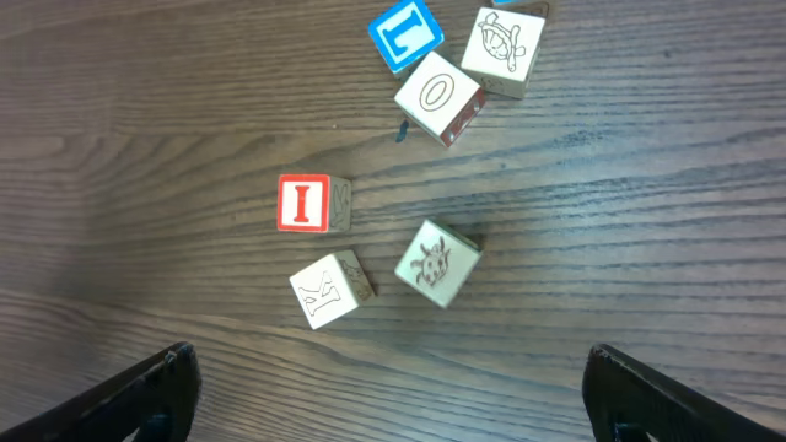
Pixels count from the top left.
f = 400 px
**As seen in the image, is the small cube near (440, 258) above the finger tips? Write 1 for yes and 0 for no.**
1

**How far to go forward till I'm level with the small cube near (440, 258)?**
about 9.0 cm

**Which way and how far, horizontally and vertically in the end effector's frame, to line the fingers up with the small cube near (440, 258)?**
2.3 cm to the right, then 2.3 cm down

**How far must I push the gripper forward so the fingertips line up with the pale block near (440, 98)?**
about 12.2 cm

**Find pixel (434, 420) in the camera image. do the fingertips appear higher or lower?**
higher

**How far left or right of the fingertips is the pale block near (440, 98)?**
2.3 cm to the right

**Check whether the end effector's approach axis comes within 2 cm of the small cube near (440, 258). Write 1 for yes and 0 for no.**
0

